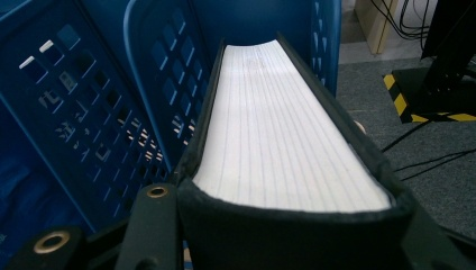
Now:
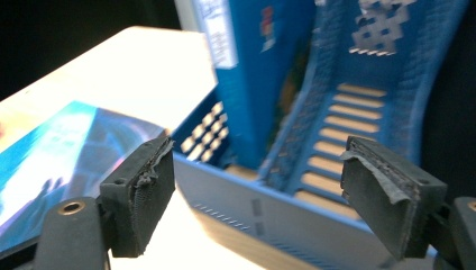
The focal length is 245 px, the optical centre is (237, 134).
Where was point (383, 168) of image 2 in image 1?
on the gripper
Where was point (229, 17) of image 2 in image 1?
out of view
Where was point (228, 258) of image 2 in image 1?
out of view
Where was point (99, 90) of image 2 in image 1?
out of view
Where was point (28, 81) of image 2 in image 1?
out of view
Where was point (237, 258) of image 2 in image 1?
out of view
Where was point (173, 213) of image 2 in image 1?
out of view
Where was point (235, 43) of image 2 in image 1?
out of view
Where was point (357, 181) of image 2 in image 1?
on the gripper
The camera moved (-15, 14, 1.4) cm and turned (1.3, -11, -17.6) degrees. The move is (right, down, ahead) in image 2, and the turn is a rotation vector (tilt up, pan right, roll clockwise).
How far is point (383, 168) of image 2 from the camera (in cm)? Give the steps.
Same point in image 1: it moves with the camera, so can't triangulate
Estimated depth ≈ 7.5 cm
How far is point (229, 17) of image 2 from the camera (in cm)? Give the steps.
Same point in image 1: out of view, so can't triangulate
Estimated depth ≈ 15.7 cm
